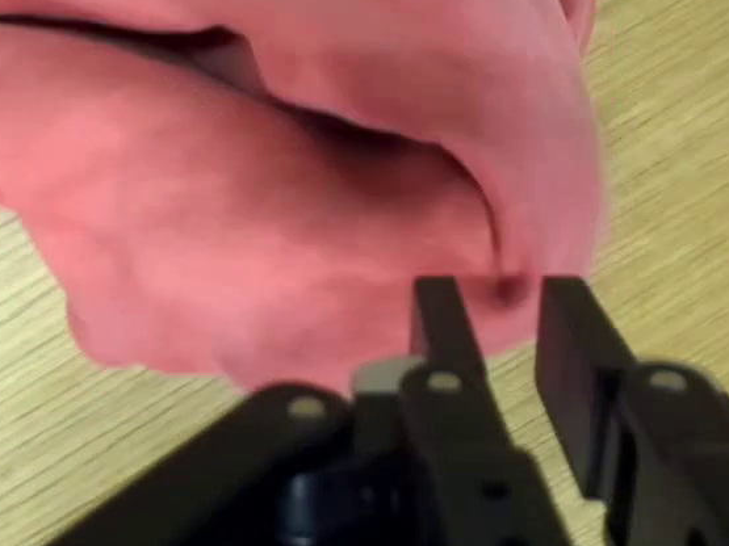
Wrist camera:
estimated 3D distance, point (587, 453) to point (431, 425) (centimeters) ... 3.8
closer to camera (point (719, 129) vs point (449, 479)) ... point (449, 479)
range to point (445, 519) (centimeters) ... 9.4
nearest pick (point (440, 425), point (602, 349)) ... point (440, 425)
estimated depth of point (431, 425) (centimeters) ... 11.8
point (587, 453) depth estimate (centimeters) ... 14.5
